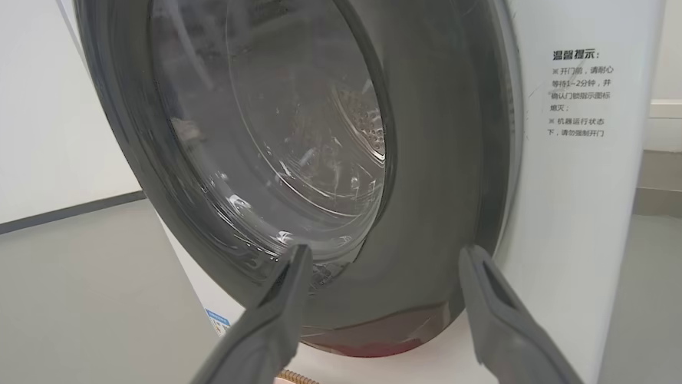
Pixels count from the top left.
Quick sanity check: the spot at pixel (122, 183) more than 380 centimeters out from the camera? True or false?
False
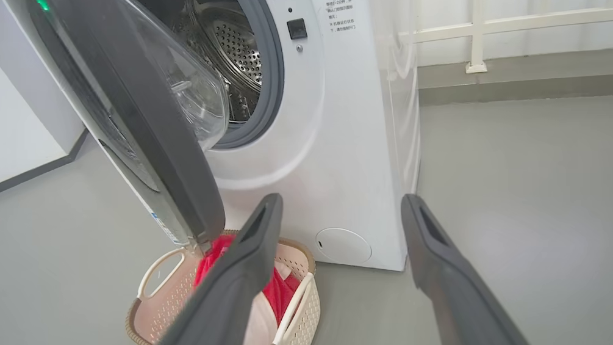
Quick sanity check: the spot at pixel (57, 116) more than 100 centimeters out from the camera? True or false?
True
